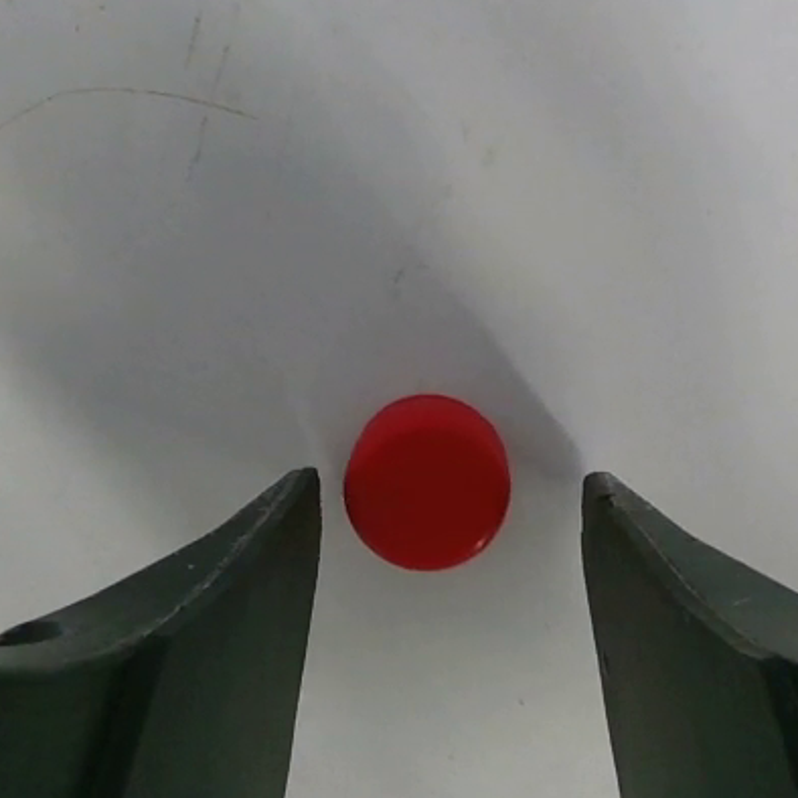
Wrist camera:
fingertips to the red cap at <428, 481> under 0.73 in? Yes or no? Yes.
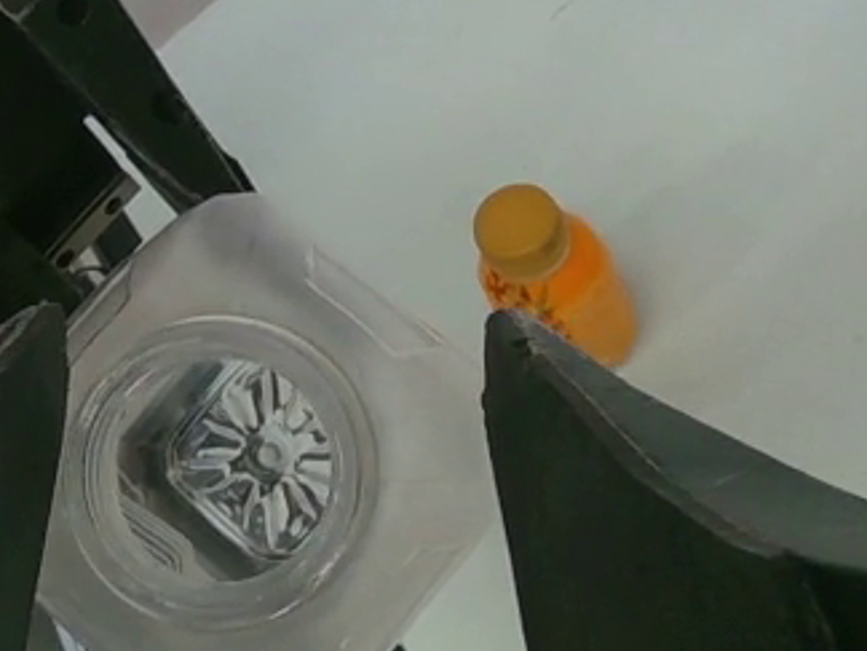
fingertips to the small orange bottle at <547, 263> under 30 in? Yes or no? Yes.
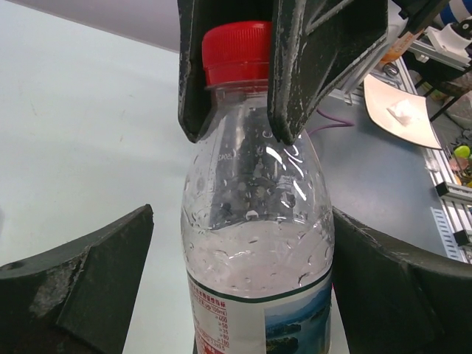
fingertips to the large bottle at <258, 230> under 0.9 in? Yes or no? No.
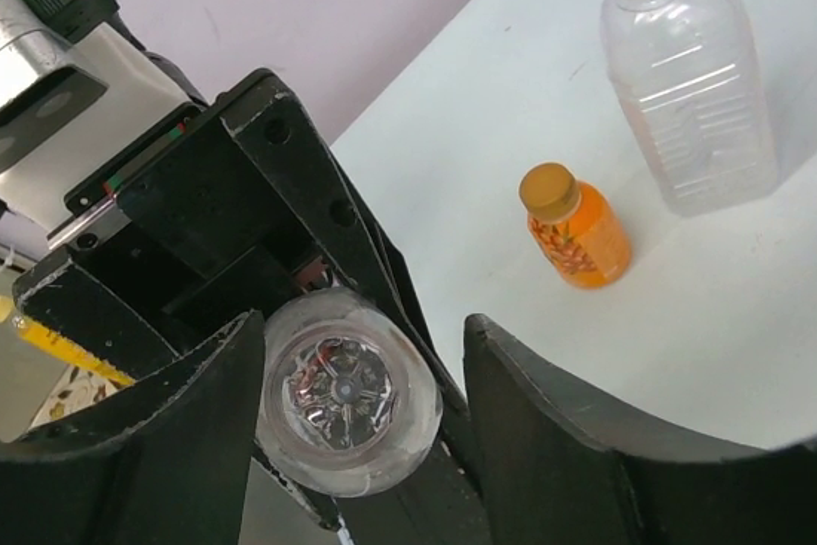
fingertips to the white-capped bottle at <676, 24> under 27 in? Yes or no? Yes.
